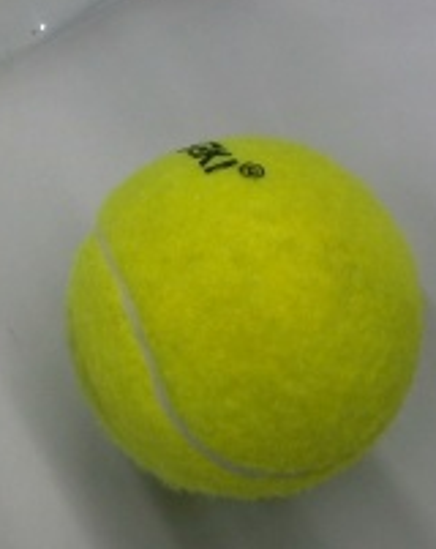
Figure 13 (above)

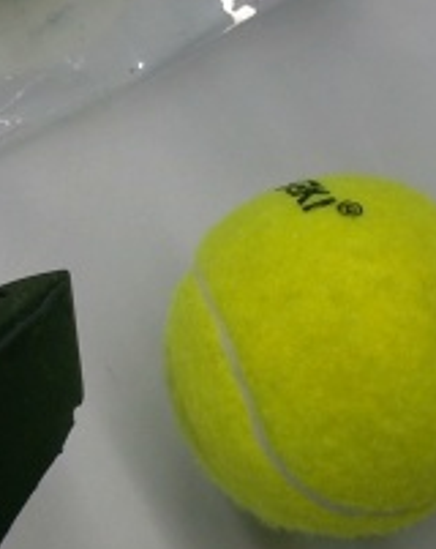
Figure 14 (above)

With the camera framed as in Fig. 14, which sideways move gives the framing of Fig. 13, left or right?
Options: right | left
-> right
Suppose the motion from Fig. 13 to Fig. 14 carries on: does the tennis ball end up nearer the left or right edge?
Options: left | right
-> right
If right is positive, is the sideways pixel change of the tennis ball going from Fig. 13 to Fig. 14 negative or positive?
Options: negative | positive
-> positive
